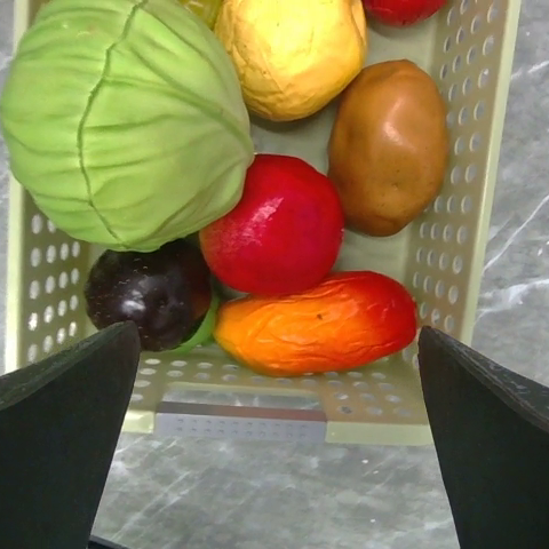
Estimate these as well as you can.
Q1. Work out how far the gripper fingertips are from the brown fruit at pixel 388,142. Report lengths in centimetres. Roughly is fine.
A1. approx 13 centimetres

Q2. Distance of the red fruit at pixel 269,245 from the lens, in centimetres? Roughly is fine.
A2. Close to 23 centimetres.

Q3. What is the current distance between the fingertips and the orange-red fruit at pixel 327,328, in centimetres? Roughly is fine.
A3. 11 centimetres in a straight line.

